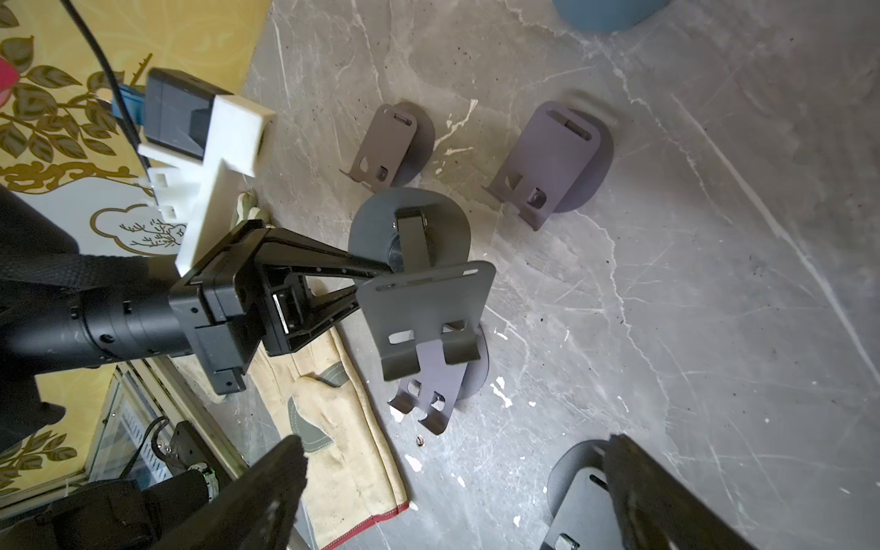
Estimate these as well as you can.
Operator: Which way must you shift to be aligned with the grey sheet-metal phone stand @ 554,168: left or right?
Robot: right
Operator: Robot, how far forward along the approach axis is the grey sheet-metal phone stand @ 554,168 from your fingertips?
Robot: 19.3 cm
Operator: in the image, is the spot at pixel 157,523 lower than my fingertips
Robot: yes
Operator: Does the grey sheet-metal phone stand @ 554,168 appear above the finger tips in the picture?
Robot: yes
